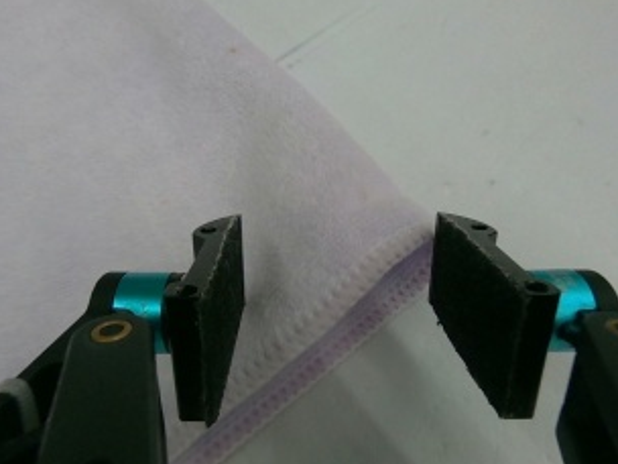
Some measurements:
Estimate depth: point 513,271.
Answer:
about 74 millimeters
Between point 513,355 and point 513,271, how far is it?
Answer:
about 13 millimeters
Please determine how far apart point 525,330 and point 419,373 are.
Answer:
about 53 millimeters
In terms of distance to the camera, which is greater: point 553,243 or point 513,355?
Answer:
point 553,243
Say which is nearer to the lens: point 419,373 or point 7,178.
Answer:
point 419,373
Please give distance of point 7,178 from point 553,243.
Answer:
about 174 millimeters
